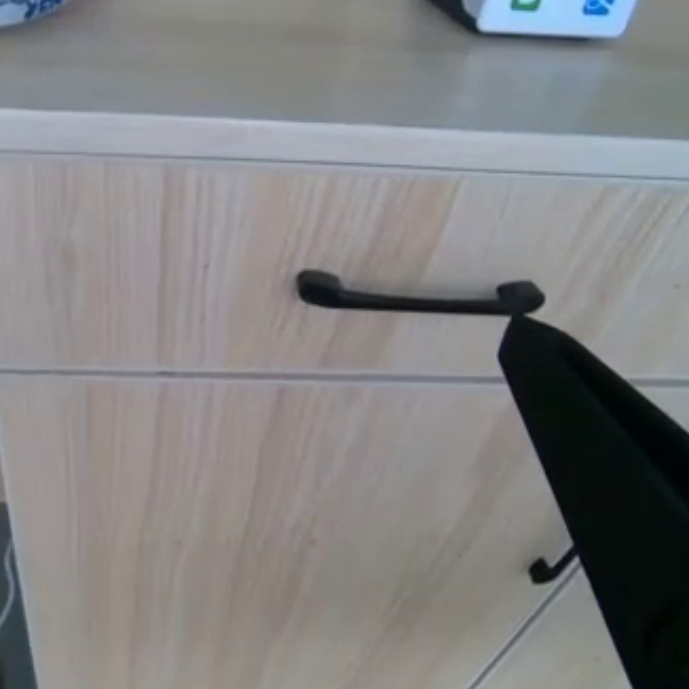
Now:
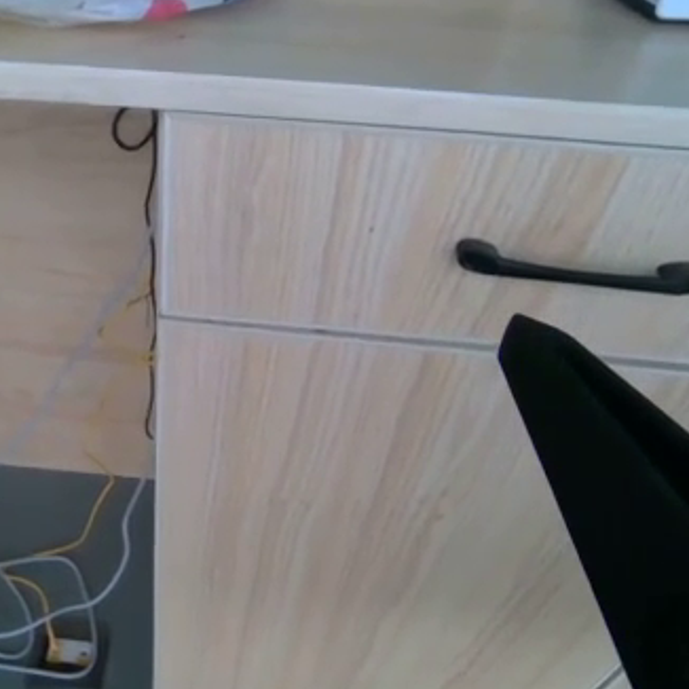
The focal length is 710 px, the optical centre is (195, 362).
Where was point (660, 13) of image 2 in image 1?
[481, 27]
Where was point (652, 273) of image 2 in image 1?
[490, 295]
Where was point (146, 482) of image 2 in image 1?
hidden
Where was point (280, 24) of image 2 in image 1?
[90, 44]
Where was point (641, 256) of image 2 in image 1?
[479, 279]
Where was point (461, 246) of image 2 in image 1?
[301, 278]
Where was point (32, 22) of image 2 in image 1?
out of view
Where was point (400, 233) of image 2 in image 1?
[236, 268]
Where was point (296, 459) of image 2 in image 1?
[160, 502]
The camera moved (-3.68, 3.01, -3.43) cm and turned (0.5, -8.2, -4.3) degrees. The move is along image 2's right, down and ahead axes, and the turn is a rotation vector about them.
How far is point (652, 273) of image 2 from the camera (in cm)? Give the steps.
Same point in image 1: (490, 295)
Lens distortion: small
With the camera's turn undone = (490, 295) rotated by (-0.5, 8.2, 4.3) degrees = (622, 324)
Disparity in y = 324 - 273 = 51 px
Pixels from centre = 324 - 362 = -38 px
Depth = (focal length * move down - pixels from centre * move ahead) / disparity = (710 * 3.01 - (-38) * (-3.43)) / 51 = (2137.1 - 130.34) / 51 = 2006.76 / 51 = 39.3 cm
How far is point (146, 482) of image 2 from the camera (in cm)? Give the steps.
Same point in image 1: hidden, so can't triangulate
Depth: about 130.8 cm
